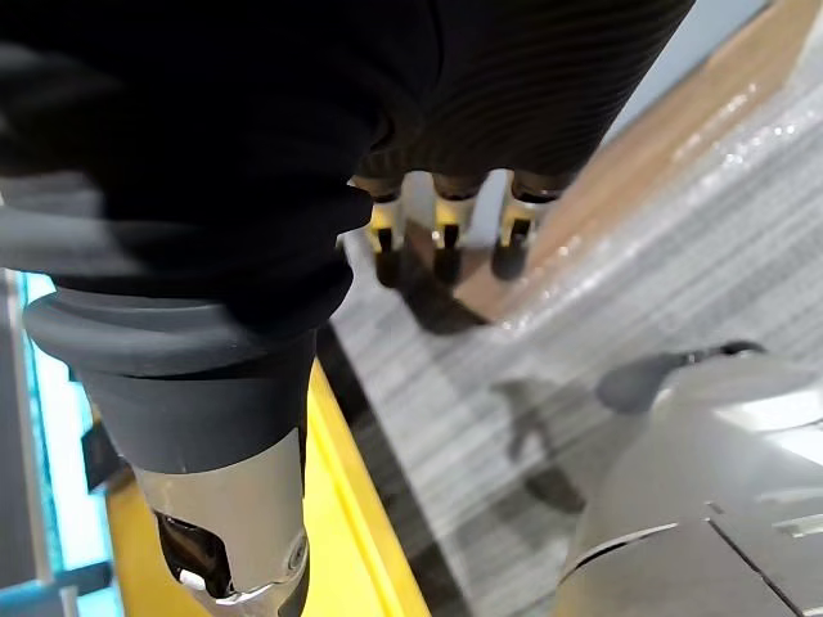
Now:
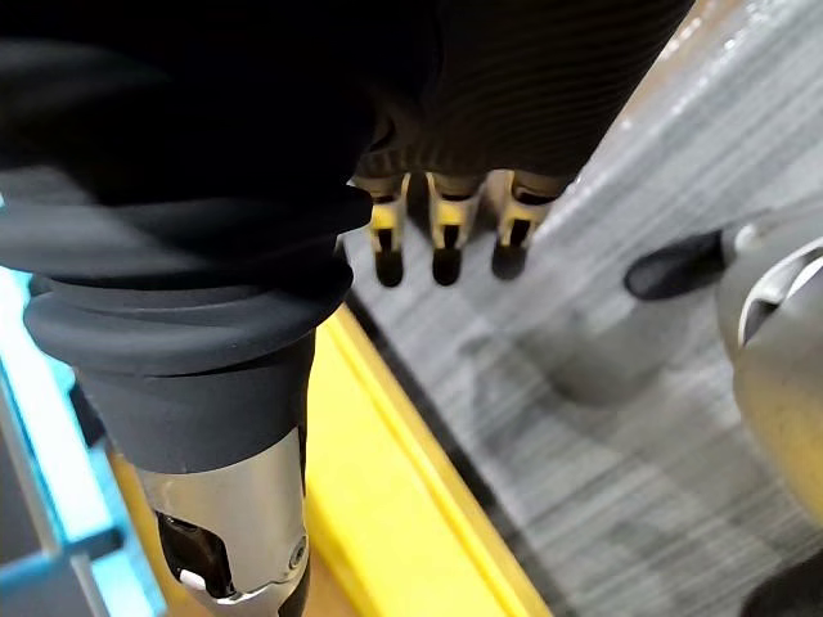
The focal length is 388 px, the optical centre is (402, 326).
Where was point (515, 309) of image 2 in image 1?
[493, 402]
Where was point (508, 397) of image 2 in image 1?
[482, 489]
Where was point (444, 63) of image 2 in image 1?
on the gripper
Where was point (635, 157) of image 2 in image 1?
[612, 274]
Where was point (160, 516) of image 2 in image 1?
on the gripper
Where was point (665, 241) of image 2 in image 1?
[637, 355]
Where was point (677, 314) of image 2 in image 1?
[647, 428]
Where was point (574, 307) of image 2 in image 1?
[549, 408]
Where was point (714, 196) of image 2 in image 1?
[685, 318]
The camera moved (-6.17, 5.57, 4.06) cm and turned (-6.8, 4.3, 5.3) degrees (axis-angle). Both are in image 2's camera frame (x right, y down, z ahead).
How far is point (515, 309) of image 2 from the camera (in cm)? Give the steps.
Match in image 1: (493, 402)
Lens distortion: small
With the camera's turn undone = (493, 402) rotated by (6.8, -4.3, -5.3) degrees = (466, 347)
Parallax in x = 466 − 515 = -49 px
Pixels from centre = 466 − 402 = 64 px
Depth = (focal length × move right − pixels from centre × move ahead) ÷ parallax = (388 × (-6.17) − 64 × 4.06) ÷ (-49) = (-2393.96 − 259.84) ÷ (-49) = -2653.8 ÷ (-49) = 54.2 cm
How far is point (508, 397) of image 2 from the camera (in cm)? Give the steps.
Match in image 1: (482, 489)
Lens distortion: small
With the camera's turn undone = (482, 489) rotated by (6.8, -4.3, -5.3) degrees = (461, 429)
Parallax in x = 461 − 508 = -47 px
Pixels from centre = 461 − 402 = 59 px
Depth = (focal length × move right − pixels from centre × move ahead) ÷ parallax = (388 × (-6.17) − 59 × 4.06) ÷ (-47) = (-2393.96 − 239.54) ÷ (-47) = -2633.5 ÷ (-47) = 56.0 cm
